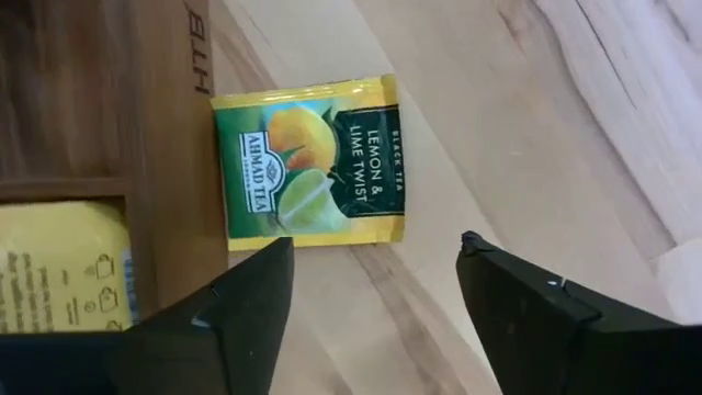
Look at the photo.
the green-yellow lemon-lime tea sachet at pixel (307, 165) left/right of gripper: Left.
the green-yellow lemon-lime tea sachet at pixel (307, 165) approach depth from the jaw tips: 46 millimetres.
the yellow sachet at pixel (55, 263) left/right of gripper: Left.
